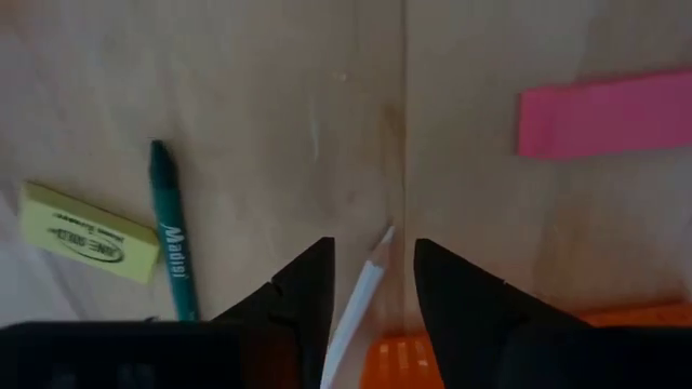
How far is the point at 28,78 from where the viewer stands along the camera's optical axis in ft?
0.335

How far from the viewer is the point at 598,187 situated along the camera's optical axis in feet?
0.375

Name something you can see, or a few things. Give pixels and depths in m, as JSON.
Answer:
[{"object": "yellow eraser", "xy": [88, 233], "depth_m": 0.121}, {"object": "thin pale pencil", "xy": [362, 292], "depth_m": 0.135}, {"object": "green crayon", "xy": [172, 259], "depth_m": 0.124}, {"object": "pink eraser", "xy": [606, 113], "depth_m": 0.099}]

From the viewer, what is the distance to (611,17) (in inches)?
3.62

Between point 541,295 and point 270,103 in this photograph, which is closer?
point 270,103

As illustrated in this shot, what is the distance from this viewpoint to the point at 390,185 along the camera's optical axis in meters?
0.116

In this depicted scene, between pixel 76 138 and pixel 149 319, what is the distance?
0.260 feet

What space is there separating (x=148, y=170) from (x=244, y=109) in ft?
0.131

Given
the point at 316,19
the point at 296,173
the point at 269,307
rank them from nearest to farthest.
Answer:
the point at 269,307 < the point at 316,19 < the point at 296,173

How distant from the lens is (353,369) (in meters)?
0.158

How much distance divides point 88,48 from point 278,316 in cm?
9.6

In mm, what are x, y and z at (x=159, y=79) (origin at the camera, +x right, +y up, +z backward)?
(-55, 35, -102)

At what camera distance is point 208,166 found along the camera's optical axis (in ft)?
0.374

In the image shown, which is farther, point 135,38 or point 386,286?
point 386,286

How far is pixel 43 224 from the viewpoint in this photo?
4.71 inches

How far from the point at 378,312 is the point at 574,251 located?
0.252 ft

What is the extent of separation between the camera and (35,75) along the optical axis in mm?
102

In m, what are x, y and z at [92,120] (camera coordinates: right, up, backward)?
(-0.079, 0.024, -0.107)
